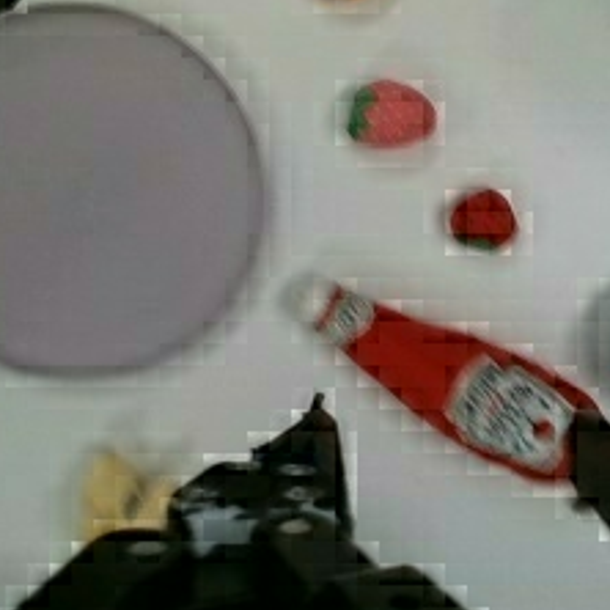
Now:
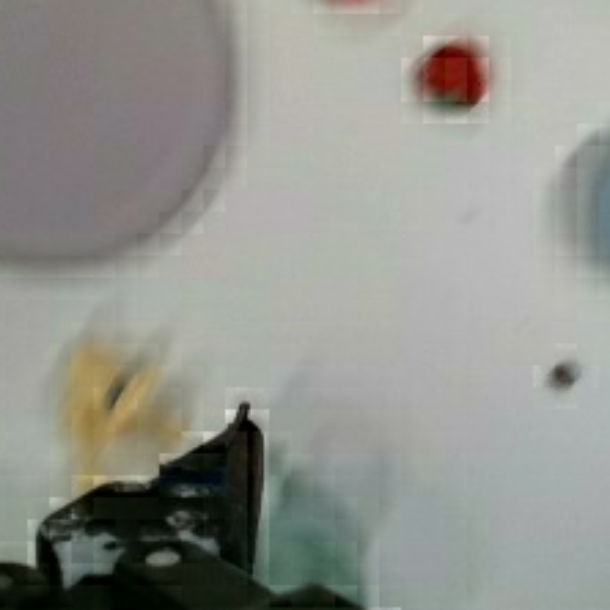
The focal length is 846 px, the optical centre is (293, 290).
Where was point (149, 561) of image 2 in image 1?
on the gripper
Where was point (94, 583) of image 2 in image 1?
on the gripper
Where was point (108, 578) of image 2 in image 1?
on the gripper
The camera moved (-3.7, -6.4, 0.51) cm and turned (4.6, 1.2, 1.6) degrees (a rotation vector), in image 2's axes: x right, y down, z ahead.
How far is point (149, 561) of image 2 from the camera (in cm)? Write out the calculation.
Match in image 1: it moves with the camera, so can't triangulate
Depth by eye ≈ 10.1 cm
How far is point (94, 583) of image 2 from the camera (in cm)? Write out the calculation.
Match in image 1: it moves with the camera, so can't triangulate
Depth by eye ≈ 10.6 cm
